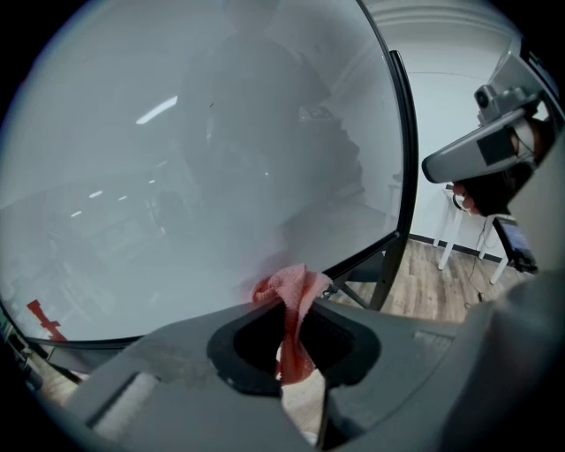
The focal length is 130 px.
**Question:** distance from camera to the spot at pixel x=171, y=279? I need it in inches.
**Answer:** Roughly 3.1in from the viewpoint.

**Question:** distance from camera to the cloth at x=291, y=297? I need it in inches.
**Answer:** Roughly 3.7in from the viewpoint.

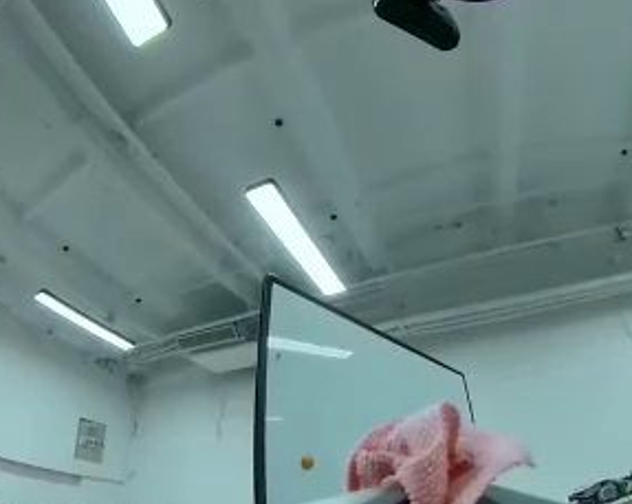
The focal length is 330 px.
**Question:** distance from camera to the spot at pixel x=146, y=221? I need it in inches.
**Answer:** Roughly 125.6in from the viewpoint.

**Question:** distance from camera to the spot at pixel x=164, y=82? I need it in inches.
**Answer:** Roughly 94.2in from the viewpoint.

